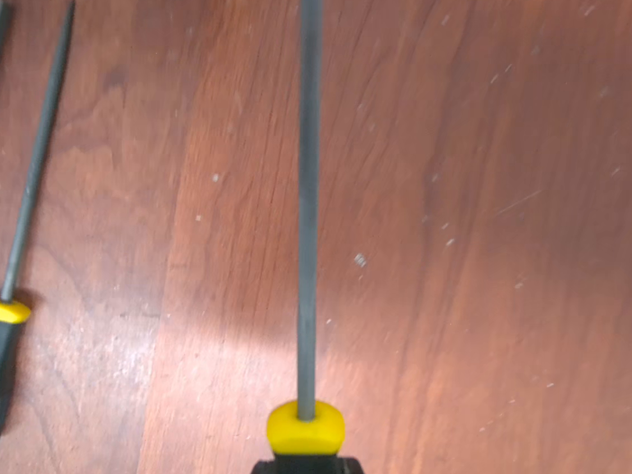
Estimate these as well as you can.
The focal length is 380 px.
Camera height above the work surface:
17.8cm
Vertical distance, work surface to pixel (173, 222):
0.0cm
